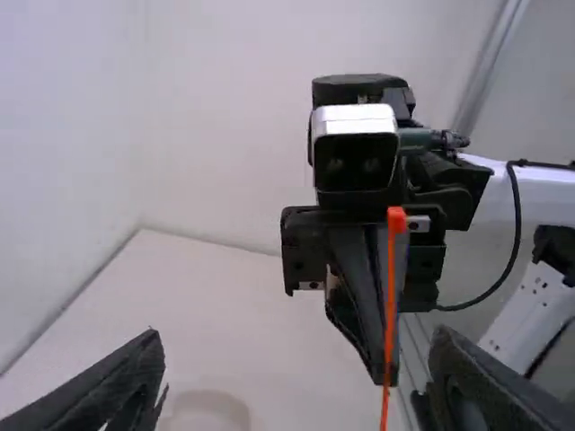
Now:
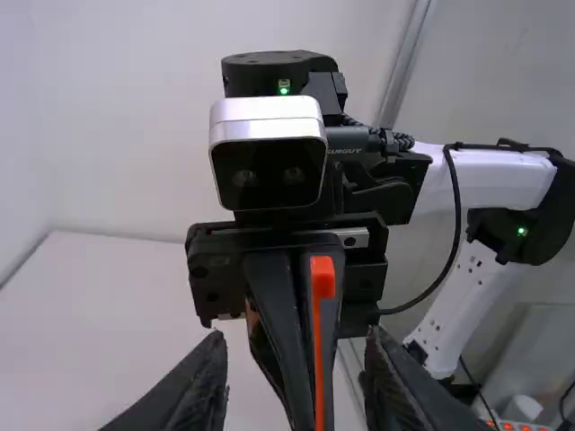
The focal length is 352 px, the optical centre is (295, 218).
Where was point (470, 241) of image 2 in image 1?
[535, 262]
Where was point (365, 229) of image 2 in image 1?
[426, 216]
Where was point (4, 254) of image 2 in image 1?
[105, 244]
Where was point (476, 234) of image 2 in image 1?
[542, 255]
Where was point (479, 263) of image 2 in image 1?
[544, 285]
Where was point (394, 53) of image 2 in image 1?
[468, 79]
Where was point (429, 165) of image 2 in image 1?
[490, 177]
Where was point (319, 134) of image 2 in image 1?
[393, 130]
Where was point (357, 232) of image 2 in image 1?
[419, 218]
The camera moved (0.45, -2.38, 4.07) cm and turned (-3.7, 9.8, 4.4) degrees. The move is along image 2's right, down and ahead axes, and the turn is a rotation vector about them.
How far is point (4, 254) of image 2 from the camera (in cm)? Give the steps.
Same point in image 1: (105, 244)
Lens distortion: small
Without the rotation = (105, 244) rotated by (3.7, -9.8, -4.4) degrees = (22, 242)
Disparity in x = 22 - 4 = 18 px
Pixels from centre = 22 - 295 = -273 px
Depth = (focal length * move right - pixels from centre * move ahead) / disparity = (352 * 0.45 - (-273) * 4.07) / 18 = (158.4 - (-1111.11)) / 18 = 1269.51 / 18 = 70.5 cm
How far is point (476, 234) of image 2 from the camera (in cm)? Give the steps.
Same point in image 1: (542, 255)
Lens distortion: small
Without the rotation = (542, 255) rotated by (3.7, -9.8, -4.4) degrees = (462, 215)
Disparity in y = 215 - 234 = -19 px
Pixels from centre = 215 - 218 = -3 px
Depth = (focal length * move down - pixels from centre * move ahead) / disparity = (352 * (-2.38) - (-3) * 4.07) / (-19) = (-837.76 - (-12.21)) / (-19) = -825.55 / (-19) = 43.4 cm
